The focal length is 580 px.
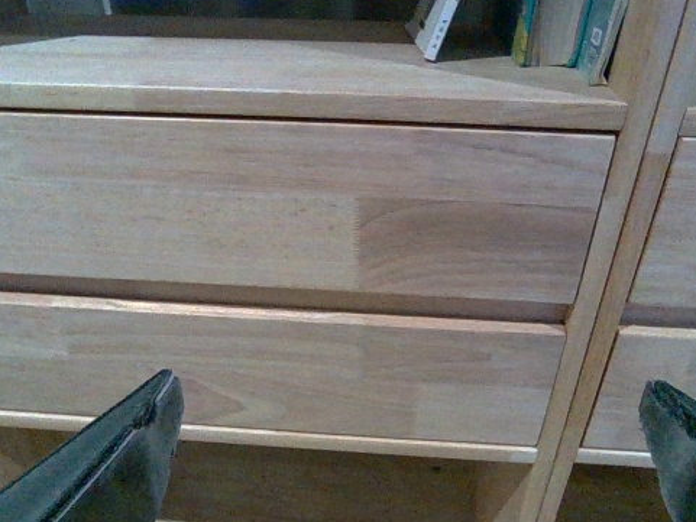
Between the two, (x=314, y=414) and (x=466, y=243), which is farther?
(x=314, y=414)

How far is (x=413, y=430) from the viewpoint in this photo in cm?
51.7

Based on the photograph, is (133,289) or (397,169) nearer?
(397,169)

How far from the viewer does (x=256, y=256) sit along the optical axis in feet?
1.43

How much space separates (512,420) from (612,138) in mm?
257

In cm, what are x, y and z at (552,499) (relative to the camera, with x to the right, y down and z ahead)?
(19.9, 23.2, 55.0)

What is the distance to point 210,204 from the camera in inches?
16.38

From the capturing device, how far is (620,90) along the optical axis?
0.37 metres

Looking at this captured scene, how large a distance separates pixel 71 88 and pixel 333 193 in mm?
187

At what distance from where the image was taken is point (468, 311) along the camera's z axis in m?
0.46

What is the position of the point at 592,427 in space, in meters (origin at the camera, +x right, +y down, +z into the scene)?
(0.214, 0.146, 0.496)

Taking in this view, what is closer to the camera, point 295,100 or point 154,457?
point 154,457

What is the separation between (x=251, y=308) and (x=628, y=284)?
28.9 cm

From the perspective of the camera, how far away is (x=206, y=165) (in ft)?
1.31

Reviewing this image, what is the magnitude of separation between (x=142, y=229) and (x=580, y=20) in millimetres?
357

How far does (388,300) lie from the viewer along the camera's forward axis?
1.492 ft

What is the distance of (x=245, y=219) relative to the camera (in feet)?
1.38

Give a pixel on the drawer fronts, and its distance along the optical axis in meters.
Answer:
[243,208], 0.415 meters
